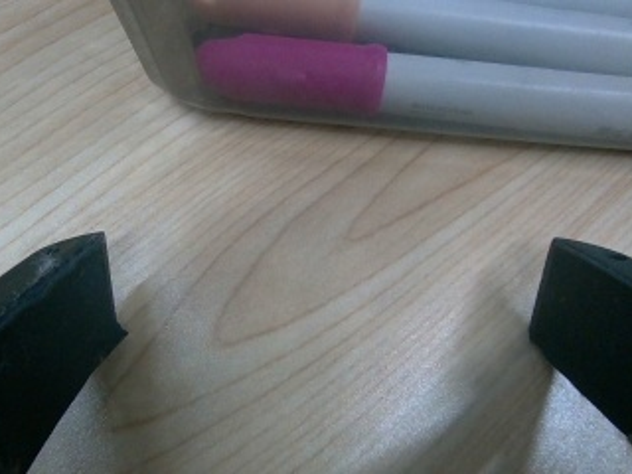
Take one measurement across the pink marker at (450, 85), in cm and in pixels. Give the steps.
Real span ≈ 1.5 cm
Opposite edges: (446, 123), (453, 60)
Span in pixels = √((453 − 446)² + (123 − 60)²) = 63 px
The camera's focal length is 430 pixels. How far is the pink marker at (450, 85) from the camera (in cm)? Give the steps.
Distance = focal length × real span ÷ span in pixels = 430 × 1.5 ÷ 63 = 10.2 cm
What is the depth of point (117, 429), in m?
0.090
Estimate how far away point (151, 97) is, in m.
0.125
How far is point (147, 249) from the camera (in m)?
0.106
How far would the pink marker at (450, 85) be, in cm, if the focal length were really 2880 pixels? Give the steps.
Distance = focal length × real span ÷ span in pixels = 2880 × 1.5 ÷ 63 = 68.6 cm
